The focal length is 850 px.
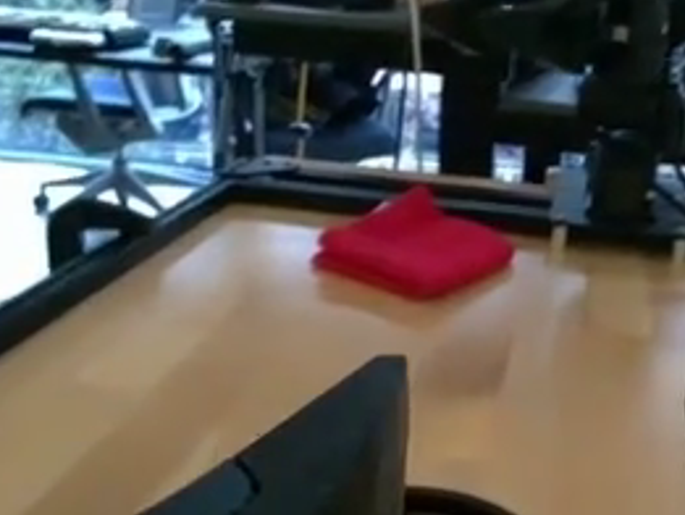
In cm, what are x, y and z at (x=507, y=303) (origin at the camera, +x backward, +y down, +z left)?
(-61.7, 3.4, -12.3)

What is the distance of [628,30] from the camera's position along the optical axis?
22.75 inches

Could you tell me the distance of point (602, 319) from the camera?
1.925ft

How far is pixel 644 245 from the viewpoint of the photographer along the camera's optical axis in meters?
0.717

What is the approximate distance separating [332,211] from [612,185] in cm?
25.9

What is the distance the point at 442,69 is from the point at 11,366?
0.698 meters

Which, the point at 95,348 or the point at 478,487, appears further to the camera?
the point at 95,348

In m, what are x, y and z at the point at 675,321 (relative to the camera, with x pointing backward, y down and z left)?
(-0.581, 0.046, -0.238)

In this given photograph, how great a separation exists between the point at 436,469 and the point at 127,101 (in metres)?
2.781

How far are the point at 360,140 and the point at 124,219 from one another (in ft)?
6.728

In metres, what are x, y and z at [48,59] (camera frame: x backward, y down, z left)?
(-2.056, -0.453, 0.659)

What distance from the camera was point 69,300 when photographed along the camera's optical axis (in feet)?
1.970

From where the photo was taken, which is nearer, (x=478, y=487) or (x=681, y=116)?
(x=478, y=487)

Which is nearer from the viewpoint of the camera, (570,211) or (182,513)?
(182,513)

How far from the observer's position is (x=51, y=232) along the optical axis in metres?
0.706

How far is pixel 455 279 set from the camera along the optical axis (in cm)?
62.8

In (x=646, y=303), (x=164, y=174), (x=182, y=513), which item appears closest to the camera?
(x=182, y=513)

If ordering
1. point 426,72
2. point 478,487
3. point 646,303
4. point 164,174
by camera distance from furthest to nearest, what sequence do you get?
point 164,174 → point 426,72 → point 646,303 → point 478,487

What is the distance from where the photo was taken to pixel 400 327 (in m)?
0.579

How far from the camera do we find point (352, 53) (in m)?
1.099

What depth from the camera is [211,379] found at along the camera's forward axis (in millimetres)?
511

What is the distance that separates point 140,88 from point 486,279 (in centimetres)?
254.4

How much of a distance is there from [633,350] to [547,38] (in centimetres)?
22.1
